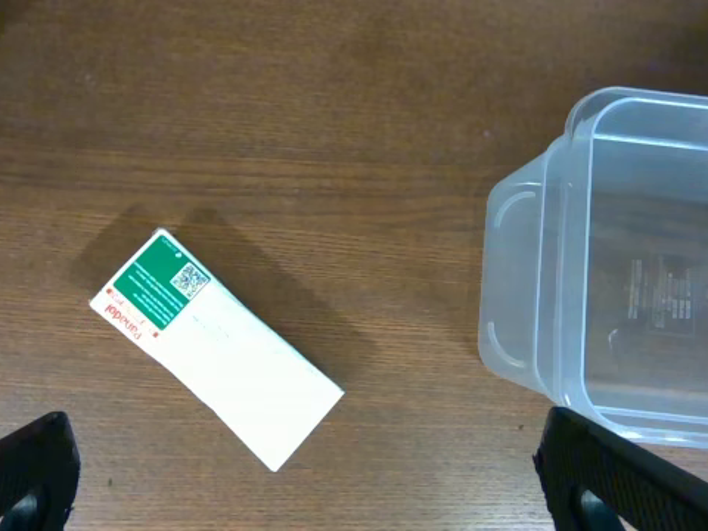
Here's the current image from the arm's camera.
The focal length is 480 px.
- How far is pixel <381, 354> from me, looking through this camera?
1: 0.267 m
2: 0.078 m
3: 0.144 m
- 1
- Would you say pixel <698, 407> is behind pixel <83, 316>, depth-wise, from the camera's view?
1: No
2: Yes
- 2
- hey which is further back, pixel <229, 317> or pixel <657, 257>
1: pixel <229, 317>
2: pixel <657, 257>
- 2
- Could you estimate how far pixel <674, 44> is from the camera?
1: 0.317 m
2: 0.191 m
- 1
